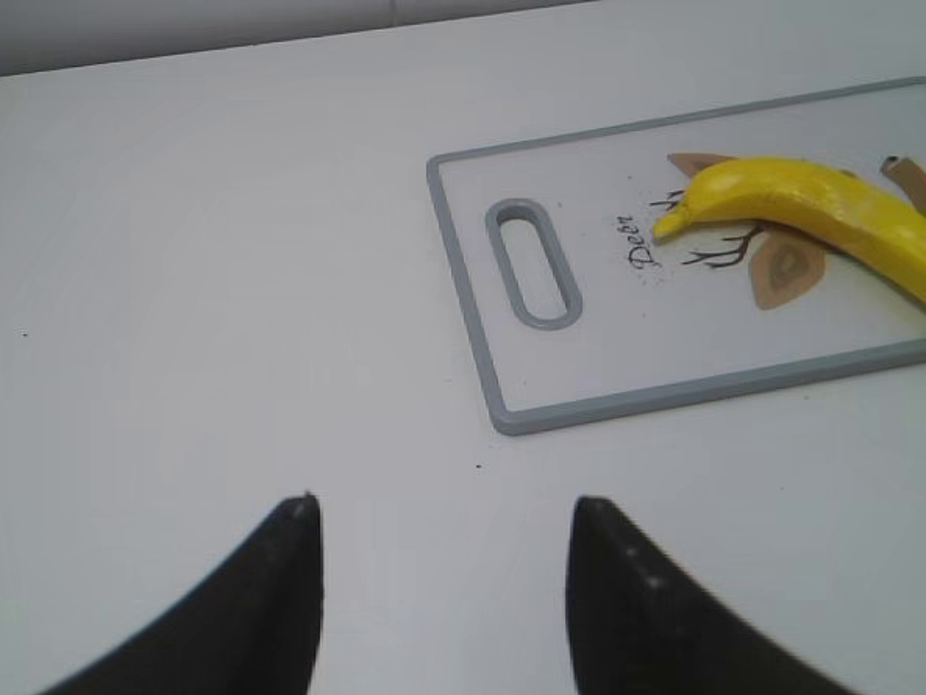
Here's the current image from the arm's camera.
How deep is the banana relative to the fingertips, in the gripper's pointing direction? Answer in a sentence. It's 13.0 inches.
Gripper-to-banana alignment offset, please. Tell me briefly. Approximately 8.4 inches right and 0.0 inches up.
